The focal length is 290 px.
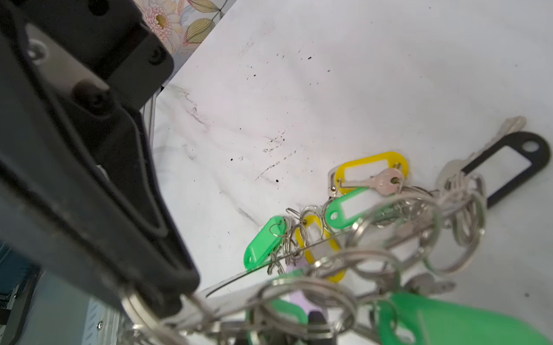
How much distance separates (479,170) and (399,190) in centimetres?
4.2

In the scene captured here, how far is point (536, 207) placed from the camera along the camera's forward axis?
13.2 cm

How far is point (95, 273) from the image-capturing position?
55 millimetres

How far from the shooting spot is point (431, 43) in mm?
204

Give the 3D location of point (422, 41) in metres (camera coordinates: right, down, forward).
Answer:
(0.108, -0.091, 0.210)

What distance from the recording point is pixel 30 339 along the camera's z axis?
0.496m

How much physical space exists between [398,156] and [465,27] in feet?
0.313

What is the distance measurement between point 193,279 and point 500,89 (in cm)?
18.6

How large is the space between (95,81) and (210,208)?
0.218 m

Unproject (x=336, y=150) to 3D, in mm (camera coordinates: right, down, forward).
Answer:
(46, -16, 224)

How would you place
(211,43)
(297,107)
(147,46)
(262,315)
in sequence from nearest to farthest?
1. (262,315)
2. (147,46)
3. (297,107)
4. (211,43)

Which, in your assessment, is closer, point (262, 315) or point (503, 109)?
point (262, 315)

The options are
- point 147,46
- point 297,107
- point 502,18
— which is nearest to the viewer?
point 147,46

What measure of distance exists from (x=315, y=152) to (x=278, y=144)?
48 millimetres

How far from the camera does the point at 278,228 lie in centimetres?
22.3

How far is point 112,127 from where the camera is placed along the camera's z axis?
98 millimetres

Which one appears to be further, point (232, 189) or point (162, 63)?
point (232, 189)

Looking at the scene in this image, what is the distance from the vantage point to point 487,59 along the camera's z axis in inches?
6.81

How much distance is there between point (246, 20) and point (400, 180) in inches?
14.49

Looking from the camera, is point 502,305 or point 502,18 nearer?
point 502,305

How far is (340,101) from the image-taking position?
24.1 cm

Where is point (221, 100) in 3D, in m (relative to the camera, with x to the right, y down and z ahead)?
(-0.074, -0.092, 0.390)

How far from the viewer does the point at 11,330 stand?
0.560 meters
